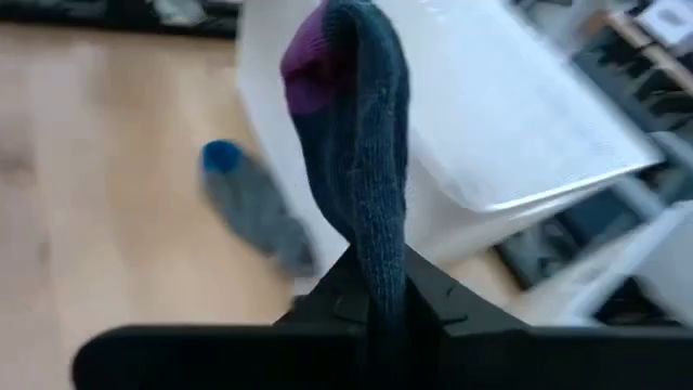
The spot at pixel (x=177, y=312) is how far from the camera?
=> 29.3 cm
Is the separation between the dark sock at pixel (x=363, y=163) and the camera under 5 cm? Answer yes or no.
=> No
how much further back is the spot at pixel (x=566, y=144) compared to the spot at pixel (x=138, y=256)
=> 10.0 cm
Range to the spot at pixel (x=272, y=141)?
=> 39.2 cm
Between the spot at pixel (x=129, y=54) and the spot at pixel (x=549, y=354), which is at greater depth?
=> The spot at pixel (x=129, y=54)
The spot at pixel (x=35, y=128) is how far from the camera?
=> 33.2 cm
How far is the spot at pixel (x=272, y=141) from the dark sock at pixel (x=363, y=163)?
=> 32.7 cm
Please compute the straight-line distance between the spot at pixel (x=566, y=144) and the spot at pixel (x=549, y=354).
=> 44.5 cm
